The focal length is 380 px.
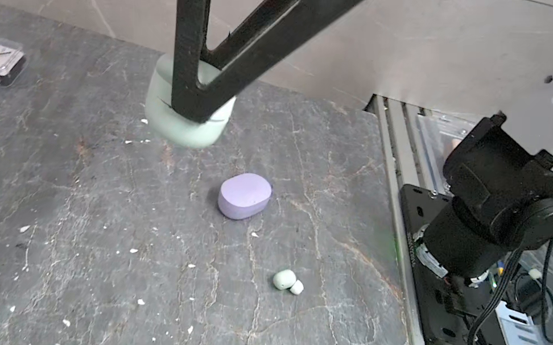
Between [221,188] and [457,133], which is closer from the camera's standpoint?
[221,188]

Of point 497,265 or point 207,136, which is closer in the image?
point 207,136

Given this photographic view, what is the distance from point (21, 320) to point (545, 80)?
17.38 inches

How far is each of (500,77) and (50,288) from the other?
684 mm

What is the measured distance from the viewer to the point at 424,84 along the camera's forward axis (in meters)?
0.69

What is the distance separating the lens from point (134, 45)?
60.2 centimetres

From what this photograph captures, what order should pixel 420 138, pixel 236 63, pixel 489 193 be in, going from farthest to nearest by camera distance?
pixel 420 138 > pixel 489 193 > pixel 236 63

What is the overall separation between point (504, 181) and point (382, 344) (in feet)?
0.53

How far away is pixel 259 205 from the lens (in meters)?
0.41

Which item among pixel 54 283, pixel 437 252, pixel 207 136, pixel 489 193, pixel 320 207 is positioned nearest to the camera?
pixel 207 136

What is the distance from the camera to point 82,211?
34.9cm

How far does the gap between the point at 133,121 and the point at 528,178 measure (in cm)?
39.7

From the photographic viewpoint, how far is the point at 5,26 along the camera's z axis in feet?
1.75

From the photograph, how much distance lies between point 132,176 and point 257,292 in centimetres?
18.1

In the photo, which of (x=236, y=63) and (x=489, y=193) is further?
(x=489, y=193)

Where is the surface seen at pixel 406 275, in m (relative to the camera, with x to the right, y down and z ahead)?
(0.126, 0.100, 0.432)

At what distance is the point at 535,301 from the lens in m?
0.47

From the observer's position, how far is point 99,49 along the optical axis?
0.57 metres

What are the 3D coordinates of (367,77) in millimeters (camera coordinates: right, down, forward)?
(139, -146, 690)

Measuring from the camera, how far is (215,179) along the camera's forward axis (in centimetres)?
44.4

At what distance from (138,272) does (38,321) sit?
0.299ft

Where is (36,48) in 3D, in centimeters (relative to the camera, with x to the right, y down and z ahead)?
(-36.6, -18.0, 51.9)

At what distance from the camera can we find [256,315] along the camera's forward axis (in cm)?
33.9
